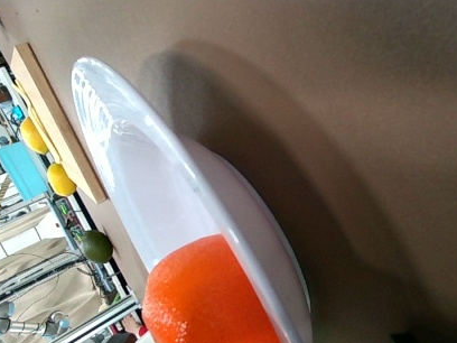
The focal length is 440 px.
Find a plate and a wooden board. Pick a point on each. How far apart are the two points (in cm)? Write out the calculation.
Plate: at (176, 194), depth ≈ 24.9 cm
Wooden board: at (29, 74), depth ≈ 57.5 cm
Difference in the image plane ≈ 32.4 cm
Depth difference = 57.5 − 24.9 = 32.6 cm
Distance = √(difference in the image plane² + depth difference²) = √(32.4² + 32.6²) = 46.0 cm
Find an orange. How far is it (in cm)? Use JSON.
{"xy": [206, 318], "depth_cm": 16.6}
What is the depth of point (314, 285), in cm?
18.1
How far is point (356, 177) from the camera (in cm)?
12.4
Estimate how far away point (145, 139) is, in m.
0.211
